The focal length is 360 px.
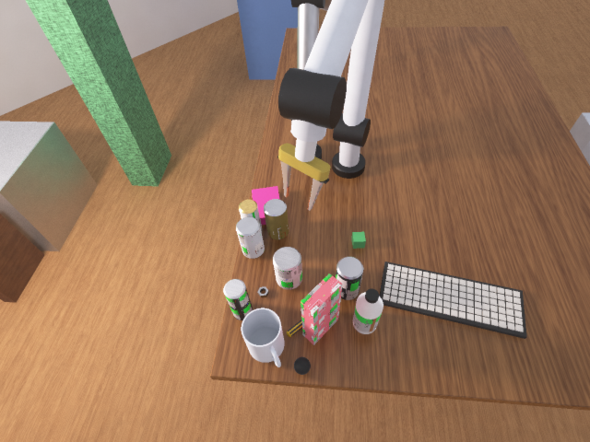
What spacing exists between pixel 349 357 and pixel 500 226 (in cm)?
62.0

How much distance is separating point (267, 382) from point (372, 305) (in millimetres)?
315

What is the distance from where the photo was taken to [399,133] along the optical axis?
1.39m

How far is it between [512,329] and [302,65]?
35.45 inches

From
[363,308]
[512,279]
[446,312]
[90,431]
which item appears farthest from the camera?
[90,431]

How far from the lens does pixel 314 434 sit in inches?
61.55

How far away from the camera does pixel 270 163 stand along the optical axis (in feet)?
4.33

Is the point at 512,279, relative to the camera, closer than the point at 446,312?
No

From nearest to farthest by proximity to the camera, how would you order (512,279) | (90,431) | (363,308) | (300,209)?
(363,308)
(512,279)
(300,209)
(90,431)

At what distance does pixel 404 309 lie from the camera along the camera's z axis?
0.95m

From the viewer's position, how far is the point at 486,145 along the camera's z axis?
4.344 feet

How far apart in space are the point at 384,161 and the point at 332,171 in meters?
0.20

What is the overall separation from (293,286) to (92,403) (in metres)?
1.34

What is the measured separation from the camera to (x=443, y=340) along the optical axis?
2.949 feet

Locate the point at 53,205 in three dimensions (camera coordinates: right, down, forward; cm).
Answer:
(-143.2, -9.0, 215.9)

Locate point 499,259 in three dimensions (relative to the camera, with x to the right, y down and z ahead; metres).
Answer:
(0.580, 0.109, 1.032)

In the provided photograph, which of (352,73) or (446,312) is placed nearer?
(446,312)

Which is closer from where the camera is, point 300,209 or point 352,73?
point 352,73

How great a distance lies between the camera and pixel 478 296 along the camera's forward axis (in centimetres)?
94.7

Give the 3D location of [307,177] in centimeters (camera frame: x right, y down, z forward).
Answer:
(4.3, -15.3, 126.7)

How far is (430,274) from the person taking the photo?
0.99 metres

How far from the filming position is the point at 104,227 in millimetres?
2321

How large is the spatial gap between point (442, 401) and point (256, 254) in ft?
3.90
